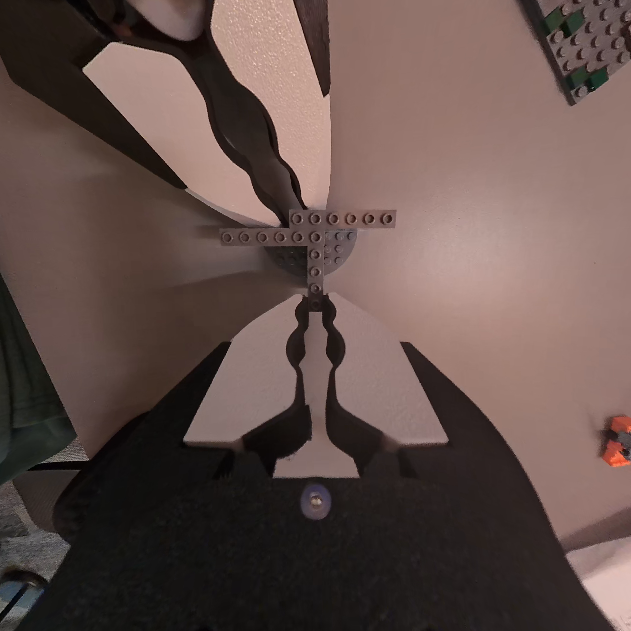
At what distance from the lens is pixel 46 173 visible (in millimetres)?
168

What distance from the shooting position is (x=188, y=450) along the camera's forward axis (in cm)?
6.2

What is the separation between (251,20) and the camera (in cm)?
8.1

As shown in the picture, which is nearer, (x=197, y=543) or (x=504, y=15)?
(x=197, y=543)

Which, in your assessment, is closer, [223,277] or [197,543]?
[197,543]

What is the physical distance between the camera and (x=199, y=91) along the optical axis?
0.088m

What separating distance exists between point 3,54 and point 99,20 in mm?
28

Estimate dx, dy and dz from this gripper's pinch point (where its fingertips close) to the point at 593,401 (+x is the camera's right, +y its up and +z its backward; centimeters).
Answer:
(22.9, -8.0, -7.4)

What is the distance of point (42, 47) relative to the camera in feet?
0.243

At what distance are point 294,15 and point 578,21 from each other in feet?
0.560

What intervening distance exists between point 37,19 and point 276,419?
124 mm

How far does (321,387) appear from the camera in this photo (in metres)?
0.215

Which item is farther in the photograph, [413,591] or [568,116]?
[568,116]

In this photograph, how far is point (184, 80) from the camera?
8.6 centimetres

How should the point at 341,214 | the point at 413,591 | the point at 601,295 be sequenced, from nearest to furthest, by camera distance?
1. the point at 413,591
2. the point at 341,214
3. the point at 601,295

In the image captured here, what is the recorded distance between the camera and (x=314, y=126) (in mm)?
104

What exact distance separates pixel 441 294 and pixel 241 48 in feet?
0.565

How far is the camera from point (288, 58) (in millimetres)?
88

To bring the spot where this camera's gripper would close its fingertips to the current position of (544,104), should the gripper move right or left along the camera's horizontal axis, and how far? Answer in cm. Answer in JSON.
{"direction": "right", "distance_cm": 13.6}

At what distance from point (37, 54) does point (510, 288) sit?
254 mm

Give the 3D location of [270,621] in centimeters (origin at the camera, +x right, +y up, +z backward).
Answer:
(-0.6, -4.3, -3.7)

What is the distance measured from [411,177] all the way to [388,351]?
133 mm

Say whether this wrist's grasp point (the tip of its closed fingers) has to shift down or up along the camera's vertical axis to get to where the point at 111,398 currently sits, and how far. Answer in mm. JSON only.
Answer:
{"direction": "down", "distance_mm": 76}

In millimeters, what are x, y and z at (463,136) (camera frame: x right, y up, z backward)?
(91, 110, -163)

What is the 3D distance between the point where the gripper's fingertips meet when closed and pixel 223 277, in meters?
0.081

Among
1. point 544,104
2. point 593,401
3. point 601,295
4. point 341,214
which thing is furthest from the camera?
point 593,401

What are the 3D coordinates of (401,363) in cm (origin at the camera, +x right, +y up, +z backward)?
(2.8, -1.6, -8.6)
